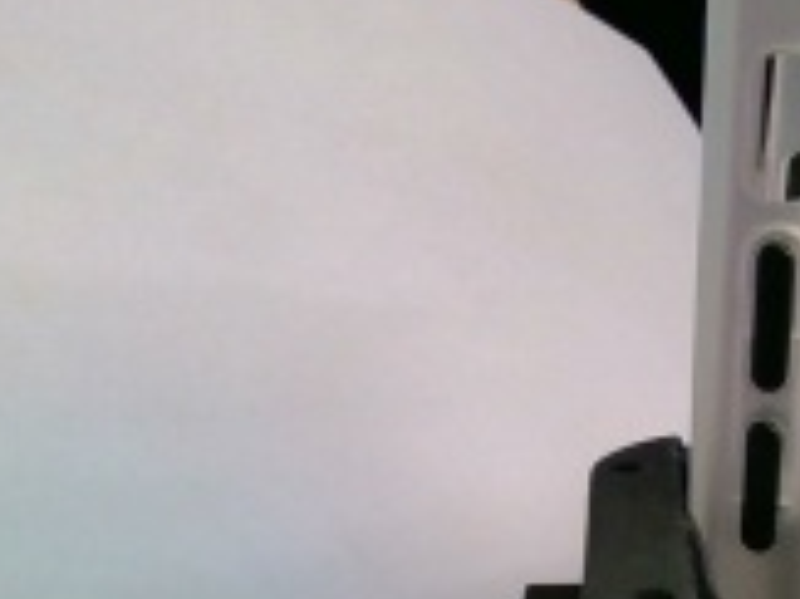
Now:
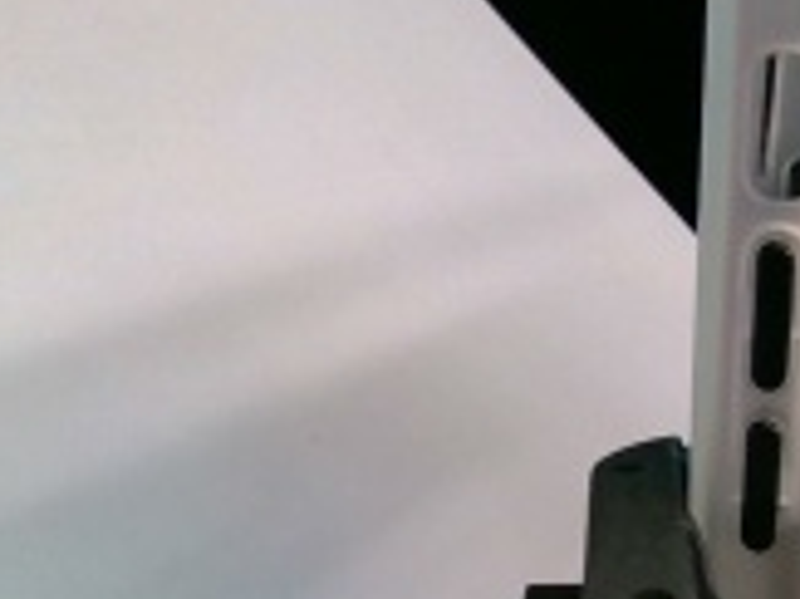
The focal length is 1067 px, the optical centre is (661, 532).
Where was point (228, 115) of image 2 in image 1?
[574, 322]
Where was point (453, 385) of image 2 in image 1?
hidden
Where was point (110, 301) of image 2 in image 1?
[473, 461]
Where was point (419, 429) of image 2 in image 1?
out of view
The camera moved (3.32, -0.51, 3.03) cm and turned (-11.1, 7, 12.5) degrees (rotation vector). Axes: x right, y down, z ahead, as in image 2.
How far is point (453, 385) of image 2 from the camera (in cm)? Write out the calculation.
Same point in image 1: hidden, so can't triangulate
Estimated depth ≈ 32.5 cm
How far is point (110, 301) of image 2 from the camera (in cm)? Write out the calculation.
Same point in image 1: (473, 461)
Lens distortion: small
With the camera's turn undone = (473, 461) rotated by (11.1, -7, -12.5) degrees = (293, 304)
Shift in x = 293 - 110 = 183 px
Pixels from centre = 293 - 661 = -368 px
Depth = (focal length * move right - pixels from centre * move ahead) / shift = (1067 * 3.32 - (-368) * 3.03) / 183 = (3542.44 - (-1115.04)) / 183 = 4657.48 / 183 = 25.5 cm
